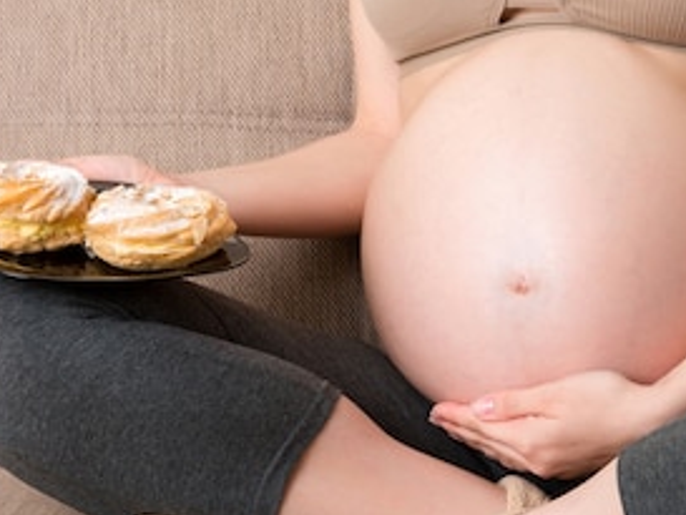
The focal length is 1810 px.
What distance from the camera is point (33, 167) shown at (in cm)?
127

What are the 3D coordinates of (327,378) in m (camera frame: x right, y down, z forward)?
(-0.01, 0.09, 1.40)

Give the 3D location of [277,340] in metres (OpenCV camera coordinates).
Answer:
(-0.05, 0.06, 1.40)

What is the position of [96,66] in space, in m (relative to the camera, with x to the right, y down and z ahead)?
(-0.22, -0.17, 1.65)

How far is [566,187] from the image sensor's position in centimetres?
134

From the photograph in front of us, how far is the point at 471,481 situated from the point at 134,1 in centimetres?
61

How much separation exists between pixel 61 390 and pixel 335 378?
0.90 ft

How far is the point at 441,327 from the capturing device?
1.38m

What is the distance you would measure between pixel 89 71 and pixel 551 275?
533mm

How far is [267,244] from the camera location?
1.65 m

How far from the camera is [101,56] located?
5.42ft

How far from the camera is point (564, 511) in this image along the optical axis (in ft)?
3.79

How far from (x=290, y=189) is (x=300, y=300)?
0.17m

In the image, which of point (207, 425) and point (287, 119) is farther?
point (287, 119)

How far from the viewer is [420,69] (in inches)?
59.9

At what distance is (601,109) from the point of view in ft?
4.46

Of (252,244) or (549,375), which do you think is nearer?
(549,375)

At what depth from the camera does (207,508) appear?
47.9 inches

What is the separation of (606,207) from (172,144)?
0.47 m

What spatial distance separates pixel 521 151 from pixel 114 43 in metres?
0.47

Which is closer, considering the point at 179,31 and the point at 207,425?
the point at 207,425
